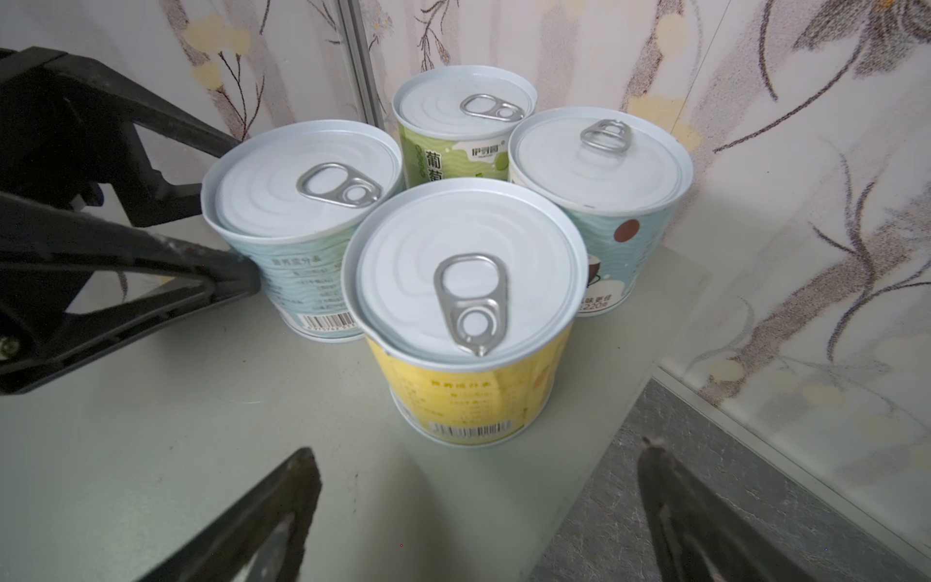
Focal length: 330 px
[request] In camera terms, does the TCP go up or down to point at the yellow can @ x=469, y=282?
[reply] up
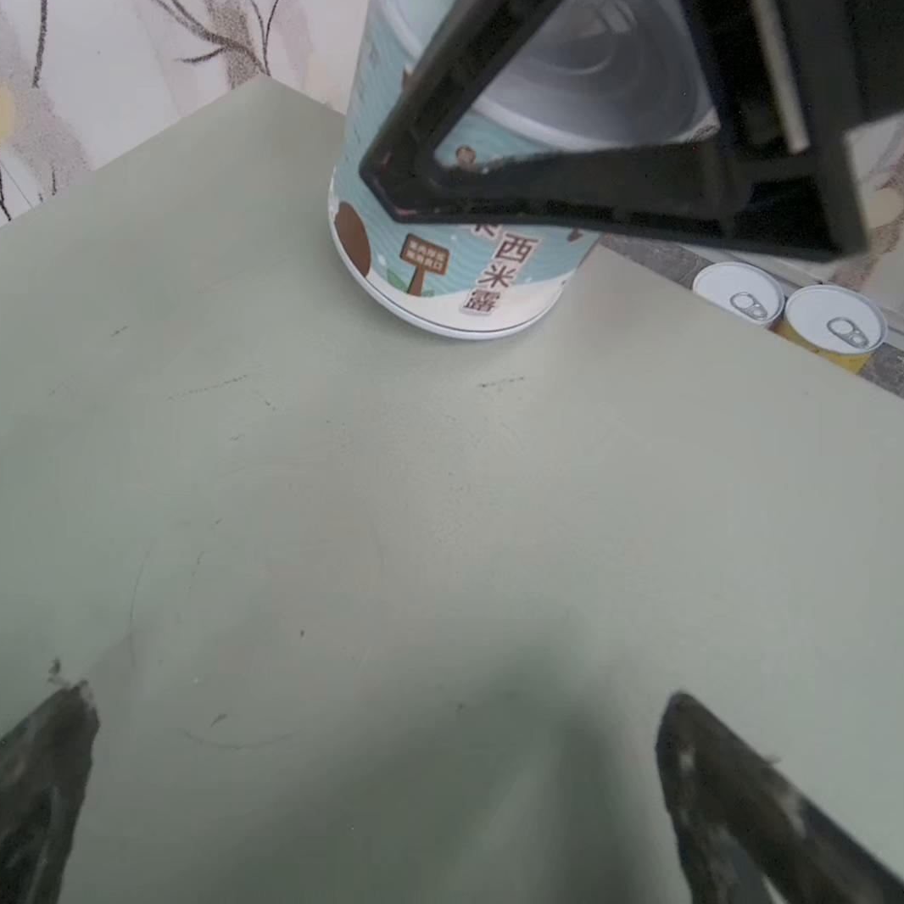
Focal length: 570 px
[request] In camera terms, does the TCP go up or down to point at the pale teal-labelled can @ x=465, y=275?
[reply] up
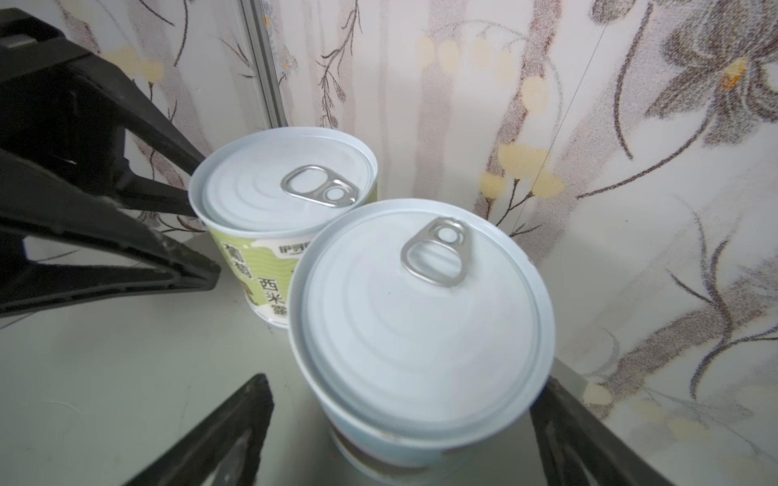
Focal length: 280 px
[request] In camera terms, does the TCP go up or down to point at the green-labelled can @ x=268, y=201?
[reply] up
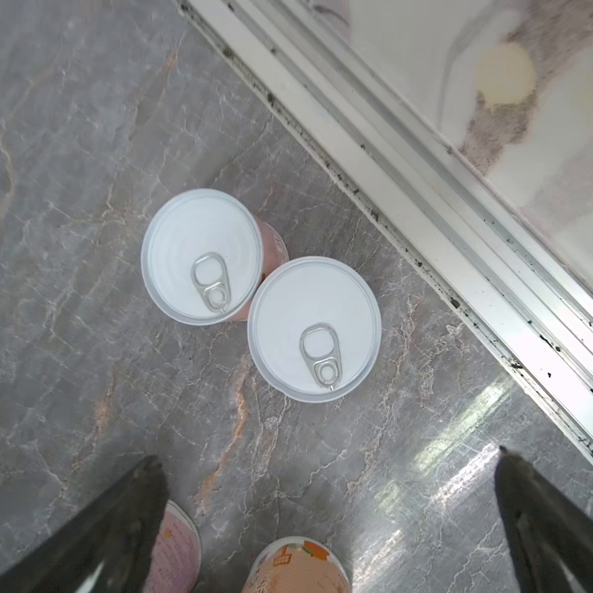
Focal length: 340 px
[request] In camera terms, does the TCP go up or down to point at the pink can @ x=202, y=257?
[reply] up
